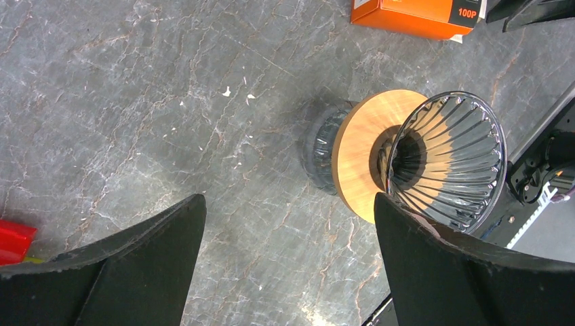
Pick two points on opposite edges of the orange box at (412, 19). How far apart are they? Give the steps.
True size ≈ 14.2 cm
Opposite edges: (350, 19), (477, 19)
Size in the image = 477 - 350 = 127 px
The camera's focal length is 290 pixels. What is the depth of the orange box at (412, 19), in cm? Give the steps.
Distance from the camera = focal length × true size / size in the image = 290 × 14.2 / 127 = 32.4 cm
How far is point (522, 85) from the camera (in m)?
0.442
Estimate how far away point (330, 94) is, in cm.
34.0
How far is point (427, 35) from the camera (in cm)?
35.9
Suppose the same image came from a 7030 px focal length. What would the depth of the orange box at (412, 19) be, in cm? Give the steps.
Distance from the camera = focal length × true size / size in the image = 7030 × 14.2 / 127 = 786.0 cm
